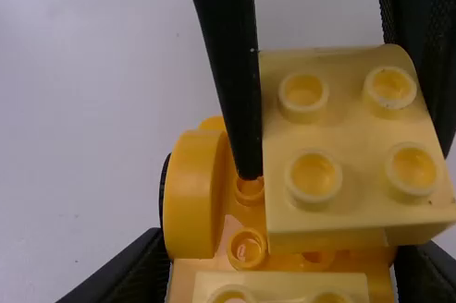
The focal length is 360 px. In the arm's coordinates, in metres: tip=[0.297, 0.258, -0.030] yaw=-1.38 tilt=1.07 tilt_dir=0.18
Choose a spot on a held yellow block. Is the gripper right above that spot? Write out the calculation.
Held yellow block: at (351, 138)
Where the gripper would land: (279, 247)
Error right in the image ≈ 0.013 m
Error up in the image ≈ 0.008 m
Image right, in the arm's axes = (cos(yaw), sin(yaw)) = (cos(-1.38), sin(-1.38)) = (0.190, -0.982)
Image up, in the arm's axes = (-sin(yaw), cos(yaw)) = (0.982, 0.190)
Move = error right × image right + error up × image up = 0.013 × (0.190, -0.982) + 0.008 × (0.982, 0.190) = (0.010, -0.011) m
Goal = tip + move = (0.297, 0.258) + (0.010, -0.011) = (0.307, 0.247) m
Length of the move = √(0.010² + (-0.011)²) = 0.015 m
Lined up (within 0.02 m)? 0.015 < 0.02, so yes
